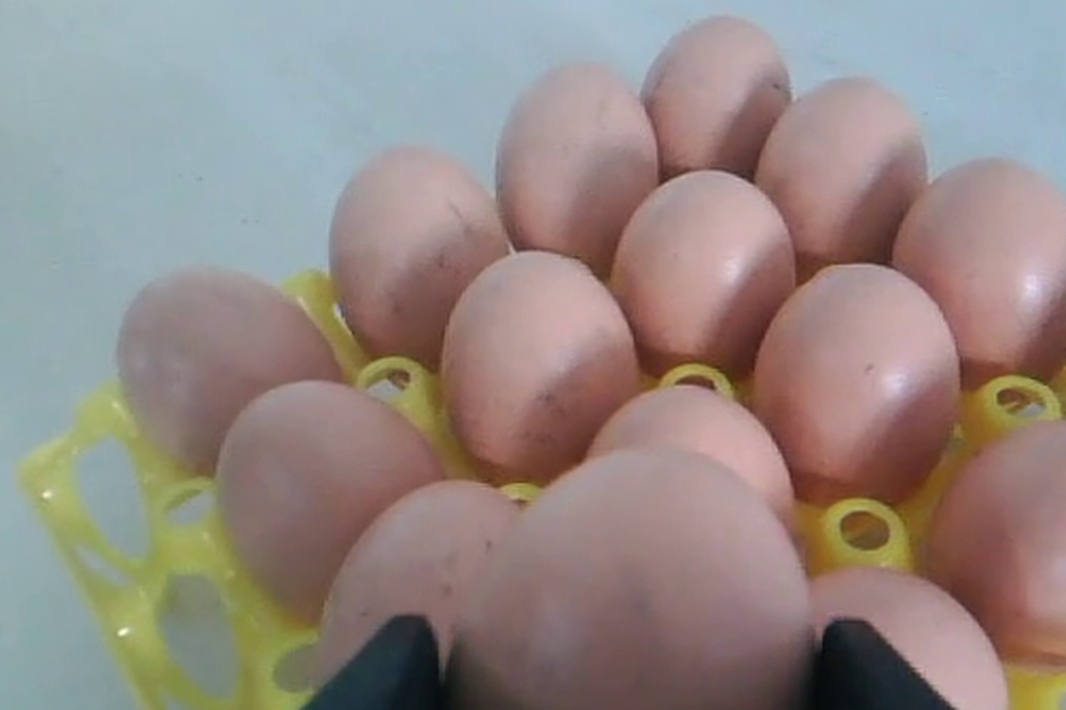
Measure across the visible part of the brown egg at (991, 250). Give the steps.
True size: about 4.9 cm
Edges: (945, 172), (1060, 365)
Size in pixels = sqrt((1060 - 945)^2 + (365 - 172)^2) = 225 px
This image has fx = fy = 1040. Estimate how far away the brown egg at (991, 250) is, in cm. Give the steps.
Distance from the camera = focal length * true size / size in pixels = 1040 * 4.9 / 225 = 22.6 cm
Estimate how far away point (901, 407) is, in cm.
19.6
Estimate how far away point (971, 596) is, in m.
0.178
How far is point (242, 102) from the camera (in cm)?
39.0
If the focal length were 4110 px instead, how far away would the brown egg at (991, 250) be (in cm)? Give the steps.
Distance from the camera = focal length * true size / size in pixels = 4110 * 4.9 / 225 = 89.5 cm
